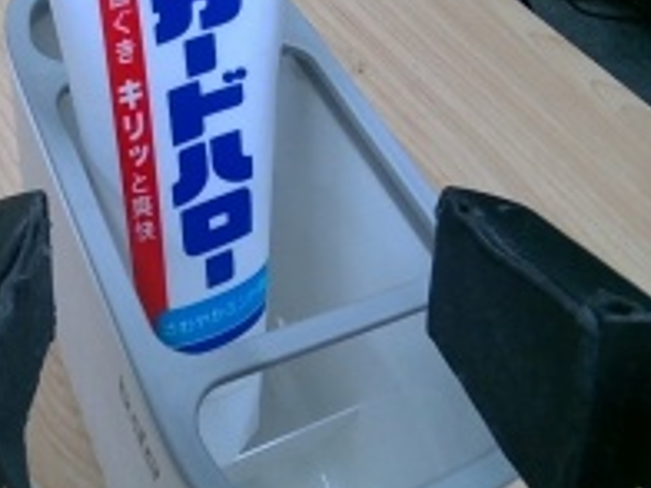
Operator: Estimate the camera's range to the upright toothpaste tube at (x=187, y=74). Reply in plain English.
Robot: The camera is 13.5 centimetres from the upright toothpaste tube at (x=187, y=74).
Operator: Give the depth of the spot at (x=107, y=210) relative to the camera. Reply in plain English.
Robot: About 14.8 centimetres from the camera.
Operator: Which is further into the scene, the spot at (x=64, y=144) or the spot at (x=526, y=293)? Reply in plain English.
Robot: It would be the spot at (x=64, y=144).
